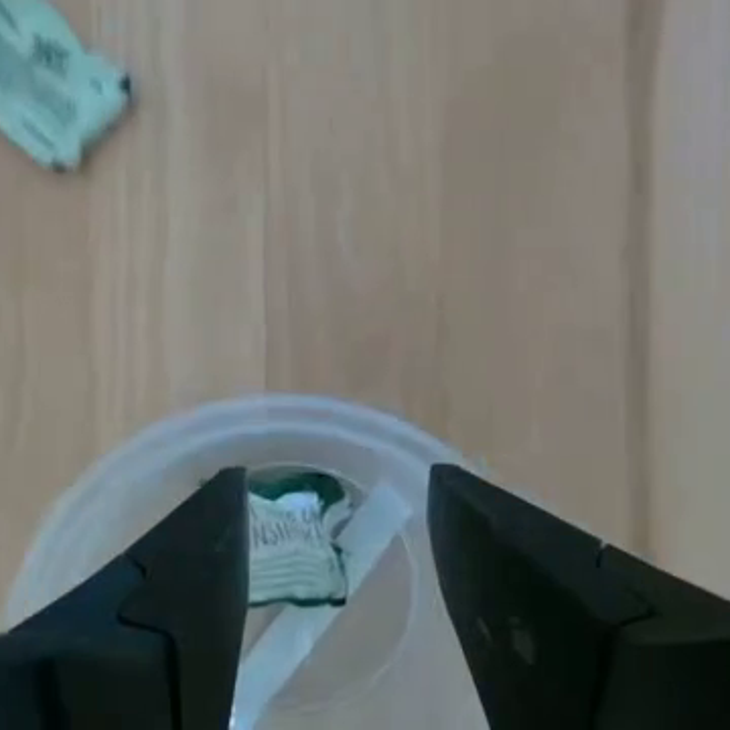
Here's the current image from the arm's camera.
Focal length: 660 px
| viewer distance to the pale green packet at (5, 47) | 17cm |
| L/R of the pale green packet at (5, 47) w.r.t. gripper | Left |
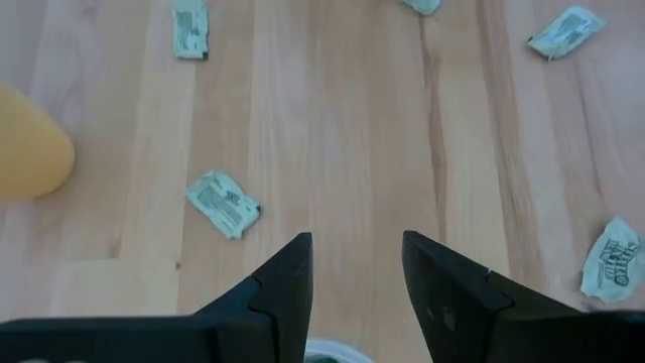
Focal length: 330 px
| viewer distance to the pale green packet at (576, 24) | 26cm |
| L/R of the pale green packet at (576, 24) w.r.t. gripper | Right |
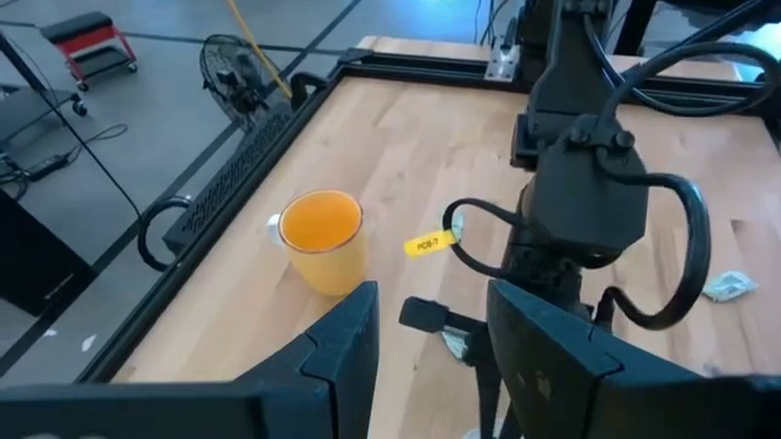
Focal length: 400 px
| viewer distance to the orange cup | 43cm |
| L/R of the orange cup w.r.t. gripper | Left |
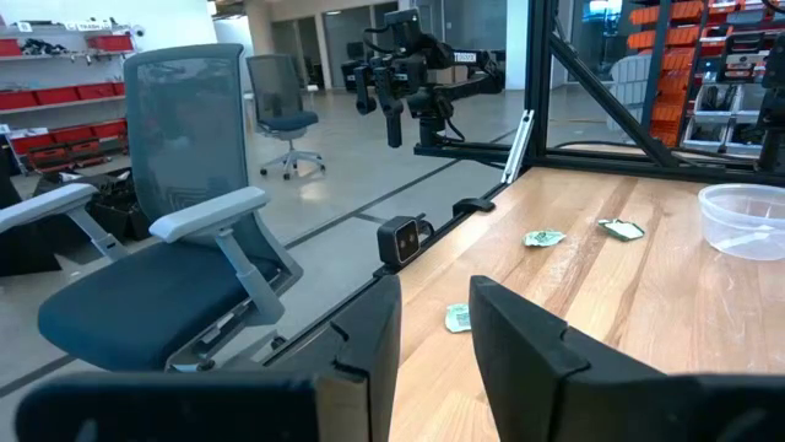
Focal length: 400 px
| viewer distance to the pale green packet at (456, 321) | 36cm |
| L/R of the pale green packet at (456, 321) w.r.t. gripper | Right |
